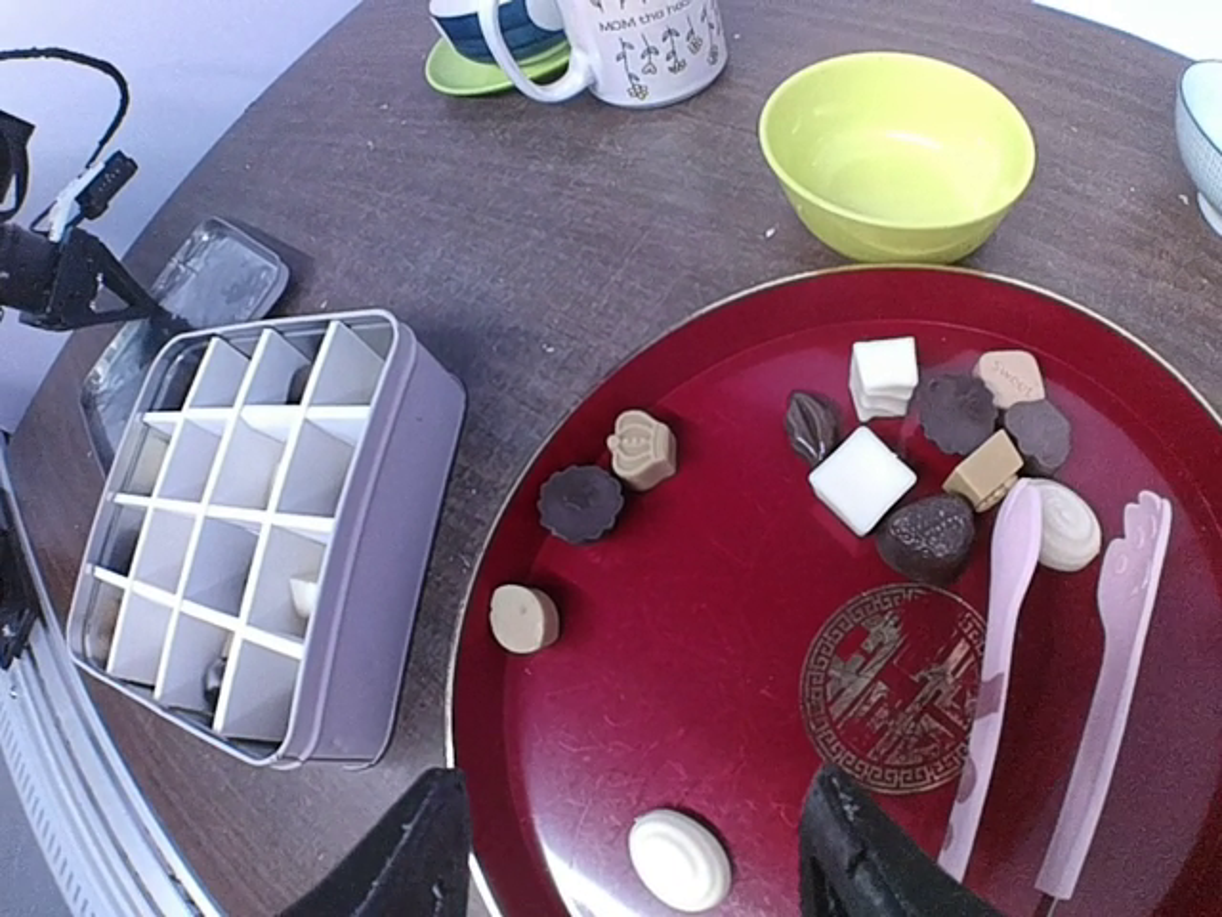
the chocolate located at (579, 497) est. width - 3 cm
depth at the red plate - 21 cm
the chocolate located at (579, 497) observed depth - 23 cm
